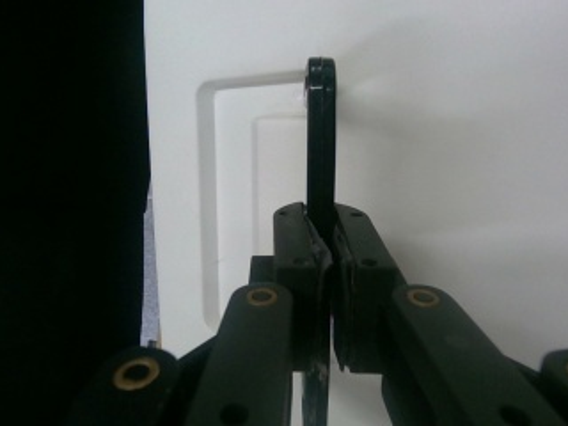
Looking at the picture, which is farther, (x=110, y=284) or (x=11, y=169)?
(x=110, y=284)

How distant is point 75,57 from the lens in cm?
93.6

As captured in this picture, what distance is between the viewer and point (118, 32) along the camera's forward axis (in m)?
0.98

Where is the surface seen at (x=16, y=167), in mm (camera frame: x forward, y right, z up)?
(914, -638, 108)

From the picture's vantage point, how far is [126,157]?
107.0 cm

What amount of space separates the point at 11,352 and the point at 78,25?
32.07 inches

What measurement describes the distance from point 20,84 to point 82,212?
337 mm

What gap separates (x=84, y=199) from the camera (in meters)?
1.03

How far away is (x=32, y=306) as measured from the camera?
3.196 feet

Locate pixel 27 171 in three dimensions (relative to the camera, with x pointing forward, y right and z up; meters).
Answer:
(0.929, -0.622, 0.101)

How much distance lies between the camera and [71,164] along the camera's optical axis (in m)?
0.99

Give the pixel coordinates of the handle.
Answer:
(320,134)

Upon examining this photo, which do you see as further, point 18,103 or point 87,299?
point 87,299

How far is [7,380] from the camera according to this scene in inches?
36.41

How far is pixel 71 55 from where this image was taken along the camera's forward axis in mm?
932

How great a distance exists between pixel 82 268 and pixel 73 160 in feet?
0.97

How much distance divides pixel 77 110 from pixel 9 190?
25.0 centimetres
